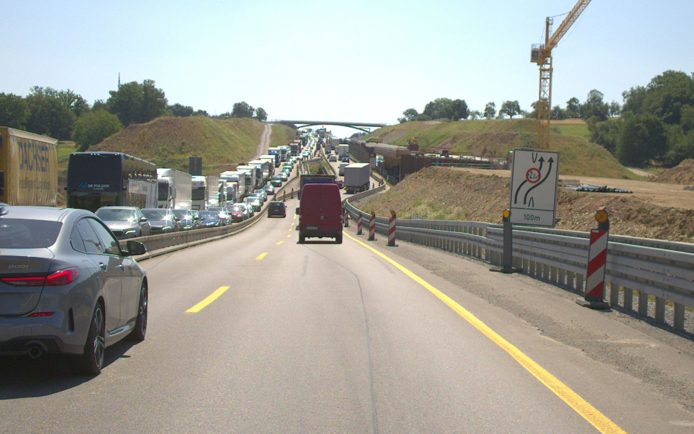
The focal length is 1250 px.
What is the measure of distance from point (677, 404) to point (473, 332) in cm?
505

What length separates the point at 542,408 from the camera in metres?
9.30

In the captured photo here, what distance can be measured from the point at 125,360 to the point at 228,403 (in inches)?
92.5

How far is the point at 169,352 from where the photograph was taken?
1226cm

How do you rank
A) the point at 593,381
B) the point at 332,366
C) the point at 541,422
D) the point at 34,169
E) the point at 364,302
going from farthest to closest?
the point at 34,169 → the point at 364,302 → the point at 332,366 → the point at 593,381 → the point at 541,422

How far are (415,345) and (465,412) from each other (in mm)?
4235

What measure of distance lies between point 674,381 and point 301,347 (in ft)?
12.2

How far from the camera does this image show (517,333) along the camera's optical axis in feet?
48.4

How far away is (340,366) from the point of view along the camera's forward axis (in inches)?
450

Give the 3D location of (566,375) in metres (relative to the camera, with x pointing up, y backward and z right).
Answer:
(-1.41, -11.18, 1.95)

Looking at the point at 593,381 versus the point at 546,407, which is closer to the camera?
the point at 546,407

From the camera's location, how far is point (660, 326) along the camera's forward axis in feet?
53.9

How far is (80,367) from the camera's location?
370 inches

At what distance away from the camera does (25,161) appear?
3546 cm

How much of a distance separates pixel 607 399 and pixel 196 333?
555 cm

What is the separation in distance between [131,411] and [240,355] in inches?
131

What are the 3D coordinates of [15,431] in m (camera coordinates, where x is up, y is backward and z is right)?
(-1.38, -8.12, -2.15)

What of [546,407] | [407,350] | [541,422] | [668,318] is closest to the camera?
[541,422]

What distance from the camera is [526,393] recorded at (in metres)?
10.1

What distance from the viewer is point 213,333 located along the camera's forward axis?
14041 mm

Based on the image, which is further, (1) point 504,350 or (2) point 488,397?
(1) point 504,350

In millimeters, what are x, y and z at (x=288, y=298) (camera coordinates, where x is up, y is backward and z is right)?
(-1242, -19266, -904)
